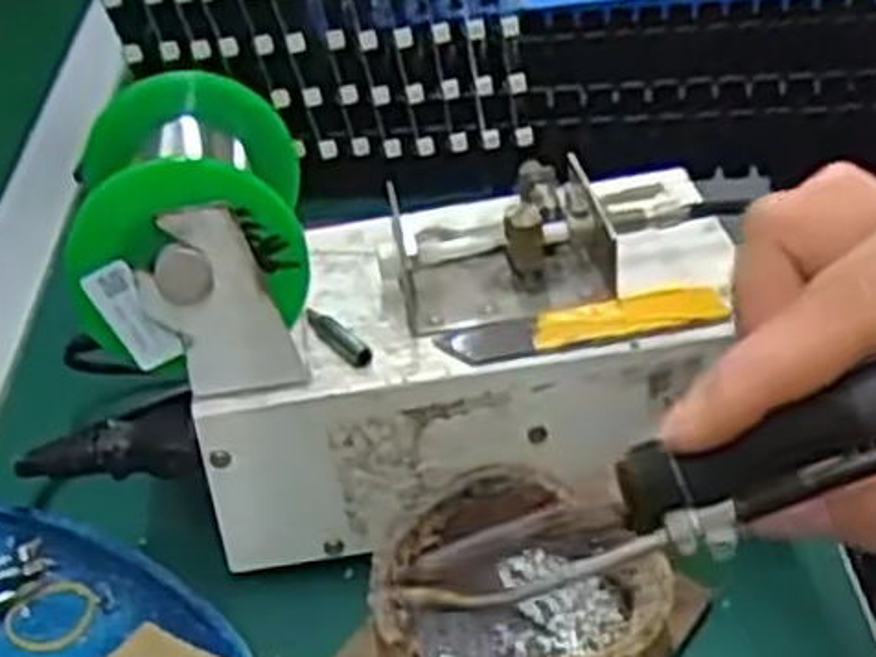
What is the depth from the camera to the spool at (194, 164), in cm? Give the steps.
Edges: (131, 83), (133, 362)
True span across the view: about 8.6 cm
Span in the image = sqrt((133 - 131)^2 + (362 - 83)^2) = 279 px
Focal length: about 1280 px
Depth = focal length * true span / span in the image = 1280 * 8.6 / 279 = 39.5 cm
